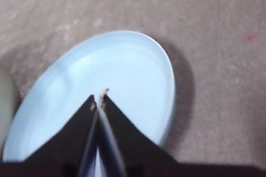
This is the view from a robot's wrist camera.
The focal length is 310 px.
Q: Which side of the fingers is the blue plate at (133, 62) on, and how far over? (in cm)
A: Close to 3.9 centimetres right.
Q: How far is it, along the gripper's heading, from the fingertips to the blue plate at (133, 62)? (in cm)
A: The blue plate at (133, 62) is 18.8 centimetres ahead.
